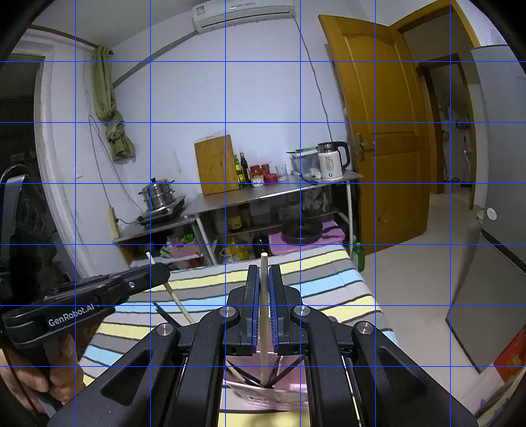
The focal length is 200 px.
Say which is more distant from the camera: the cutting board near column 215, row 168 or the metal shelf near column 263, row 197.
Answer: the cutting board
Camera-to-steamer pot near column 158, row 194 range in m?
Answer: 1.32 m
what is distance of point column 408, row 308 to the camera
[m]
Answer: 0.94 m
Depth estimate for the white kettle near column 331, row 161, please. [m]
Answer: 1.15 m
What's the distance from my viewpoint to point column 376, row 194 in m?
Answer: 1.34 m
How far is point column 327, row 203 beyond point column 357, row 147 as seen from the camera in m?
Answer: 0.38 m
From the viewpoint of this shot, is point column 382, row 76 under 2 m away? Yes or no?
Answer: yes
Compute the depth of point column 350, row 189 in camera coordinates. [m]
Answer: 1.35 m
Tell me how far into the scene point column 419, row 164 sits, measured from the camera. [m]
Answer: 1.27 m
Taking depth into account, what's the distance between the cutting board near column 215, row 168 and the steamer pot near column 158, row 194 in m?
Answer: 0.49 m
